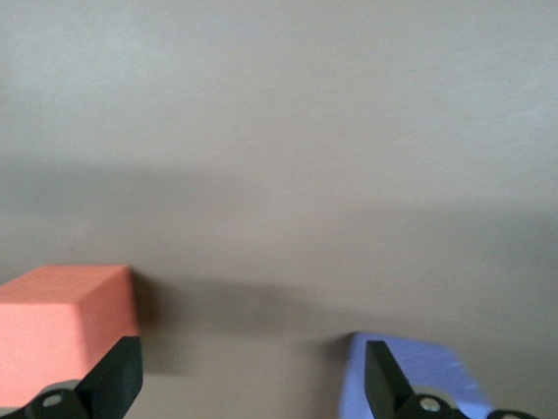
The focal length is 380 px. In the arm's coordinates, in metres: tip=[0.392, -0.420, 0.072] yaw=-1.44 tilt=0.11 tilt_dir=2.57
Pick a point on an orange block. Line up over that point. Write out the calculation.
Orange block: at (49, 329)
Spot straight below the gripper: (270, 291)
Error right in the image ≈ -0.109 m
Error up in the image ≈ -0.001 m
Image right, in the arm's axes = (cos(yaw), sin(yaw)) = (cos(-1.44), sin(-1.44)) = (0.130, -0.991)
Image up, in the arm's axes = (-sin(yaw), cos(yaw)) = (0.991, 0.130)
Move = error right × image right + error up × image up = -0.109 × (0.130, -0.991) + (-0.001) × (0.991, 0.130) = (-0.015, 0.108) m
New position = tip + move = (0.392, -0.420) + (-0.015, 0.108) = (0.377, -0.312) m
Length of the move = √((-0.015)² + 0.108²) = 0.109 m
Lined up already (within 0.02 m)? 0.109 ≥ 0.02, so no
